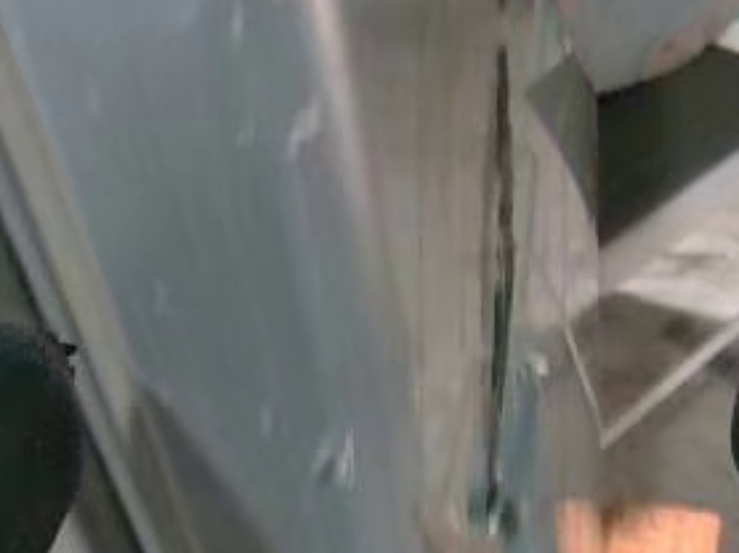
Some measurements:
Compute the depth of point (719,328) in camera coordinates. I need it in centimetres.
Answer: 114 centimetres
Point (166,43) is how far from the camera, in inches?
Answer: 4 inches
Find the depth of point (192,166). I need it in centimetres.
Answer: 10 centimetres
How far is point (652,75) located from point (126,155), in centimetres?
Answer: 90 centimetres
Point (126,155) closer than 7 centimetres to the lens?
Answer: no
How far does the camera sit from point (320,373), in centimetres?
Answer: 11 centimetres
